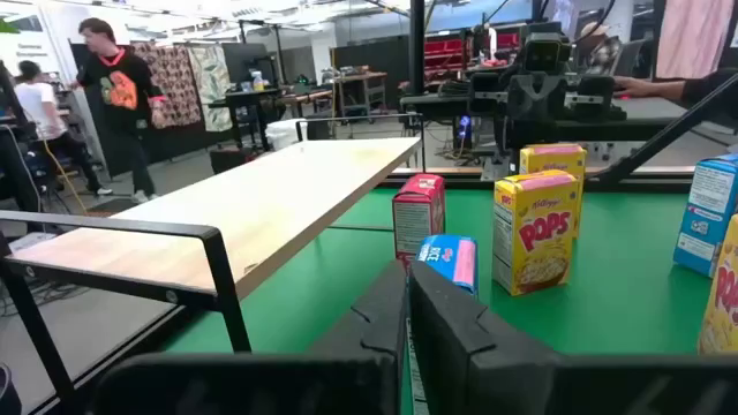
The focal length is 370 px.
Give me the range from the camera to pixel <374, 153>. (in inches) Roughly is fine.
The depth is 18 inches.
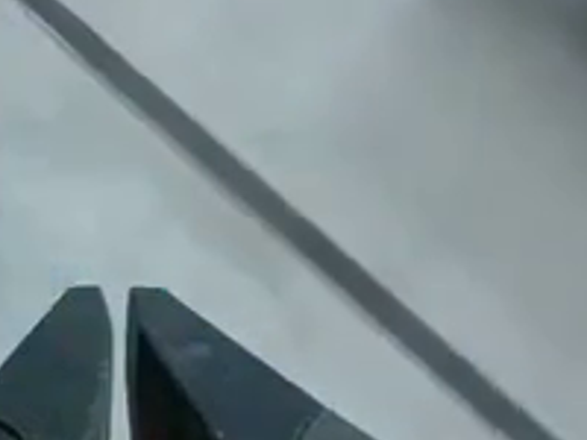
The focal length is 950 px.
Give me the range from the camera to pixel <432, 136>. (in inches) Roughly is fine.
The depth is 77 inches.
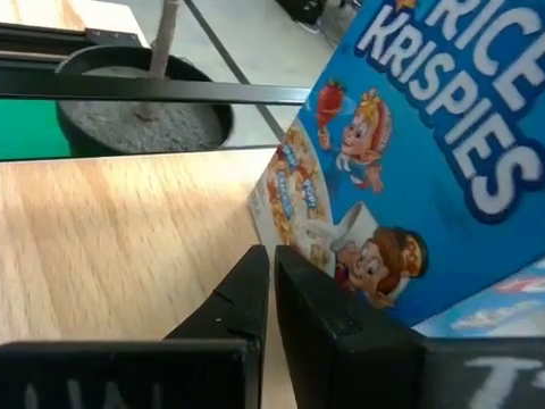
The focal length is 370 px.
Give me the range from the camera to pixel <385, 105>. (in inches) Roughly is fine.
The depth is 4 inches.
